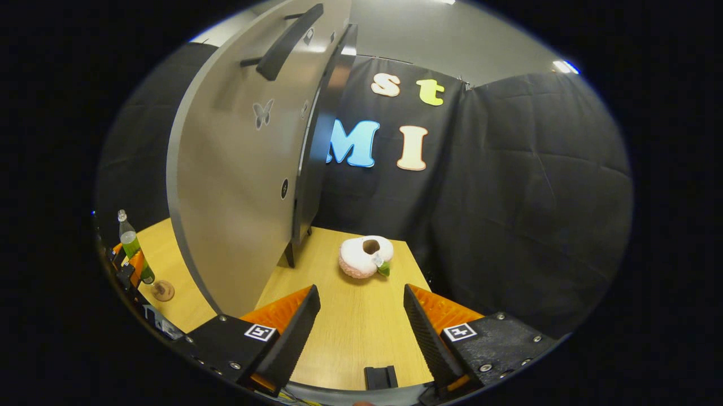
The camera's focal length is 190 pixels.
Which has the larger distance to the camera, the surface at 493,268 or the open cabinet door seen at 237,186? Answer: the surface at 493,268
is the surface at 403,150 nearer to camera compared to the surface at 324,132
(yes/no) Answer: no
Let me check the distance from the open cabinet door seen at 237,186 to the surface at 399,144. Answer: 89.4 cm
